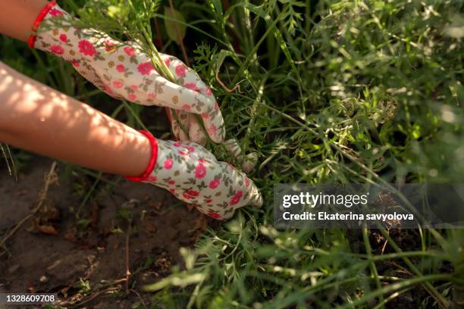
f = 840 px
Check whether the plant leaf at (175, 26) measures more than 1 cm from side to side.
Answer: yes
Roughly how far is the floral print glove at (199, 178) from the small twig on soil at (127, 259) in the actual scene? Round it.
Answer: 22 cm
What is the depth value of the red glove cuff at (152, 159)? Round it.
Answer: 86 cm
